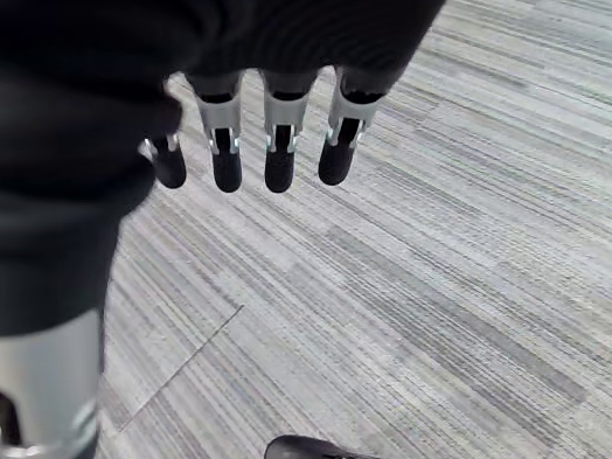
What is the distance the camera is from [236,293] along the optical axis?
62.7 cm

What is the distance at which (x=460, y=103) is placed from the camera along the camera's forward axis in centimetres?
77.4

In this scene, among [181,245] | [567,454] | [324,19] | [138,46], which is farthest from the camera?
[181,245]

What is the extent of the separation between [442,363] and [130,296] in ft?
1.786

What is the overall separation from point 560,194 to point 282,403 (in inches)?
21.76

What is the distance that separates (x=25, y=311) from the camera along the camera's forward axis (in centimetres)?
6.3

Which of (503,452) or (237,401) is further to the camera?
(237,401)

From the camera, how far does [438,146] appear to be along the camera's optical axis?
0.725 metres

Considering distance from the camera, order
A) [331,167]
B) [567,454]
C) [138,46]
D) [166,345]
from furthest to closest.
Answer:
[166,345]
[567,454]
[331,167]
[138,46]

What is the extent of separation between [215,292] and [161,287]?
109mm

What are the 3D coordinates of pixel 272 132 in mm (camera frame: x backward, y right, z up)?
(-172, -16, 44)

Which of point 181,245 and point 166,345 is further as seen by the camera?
point 181,245

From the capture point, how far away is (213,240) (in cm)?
69.4

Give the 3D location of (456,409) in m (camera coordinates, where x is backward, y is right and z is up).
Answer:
(-0.496, 0.202, -0.245)

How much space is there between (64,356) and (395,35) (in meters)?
0.098

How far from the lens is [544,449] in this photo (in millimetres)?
462

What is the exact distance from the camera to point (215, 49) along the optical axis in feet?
0.250

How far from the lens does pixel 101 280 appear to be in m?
0.073

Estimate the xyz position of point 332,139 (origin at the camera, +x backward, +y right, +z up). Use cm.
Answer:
(-15.6, 1.0, 3.7)

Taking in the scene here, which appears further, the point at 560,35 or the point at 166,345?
the point at 560,35

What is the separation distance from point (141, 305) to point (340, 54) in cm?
65.9

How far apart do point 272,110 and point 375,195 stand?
21.64 inches

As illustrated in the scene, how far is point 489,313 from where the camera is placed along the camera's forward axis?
554 millimetres
